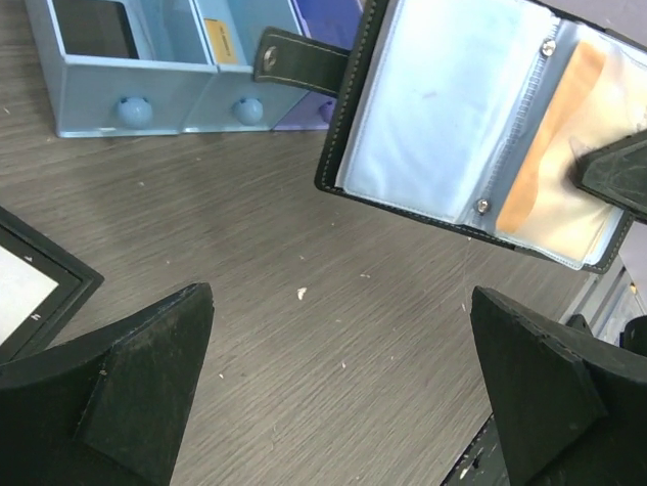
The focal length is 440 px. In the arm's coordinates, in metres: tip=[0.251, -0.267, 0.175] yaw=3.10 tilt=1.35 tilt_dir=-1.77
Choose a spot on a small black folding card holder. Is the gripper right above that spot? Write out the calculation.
Small black folding card holder: at (298, 61)
Going straight down, the gripper lands at: (188, 360)
Offset right in the image ≈ -0.022 m (as if seen from straight overhead; perspective puts the point's pixel right of the landing spot)
Offset up in the image ≈ 0.091 m
Image right, in the arm's axes = (cos(yaw), sin(yaw)) = (cos(3.10), sin(3.10)) = (-0.999, 0.042)
Image up, in the arm's axes = (-sin(yaw), cos(yaw)) = (-0.042, -0.999)
Move = offset right × image right + offset up × image up = -0.022 × (-0.999, 0.042) + 0.091 × (-0.042, -0.999) = (0.018, -0.092) m
Goal = tip + move = (0.251, -0.267) + (0.018, -0.092) = (0.269, -0.359) m
Distance to move = √(0.018² + (-0.092)²) = 0.094 m
Lined up (within 0.02 m)? 0.094 ≥ 0.02, so no
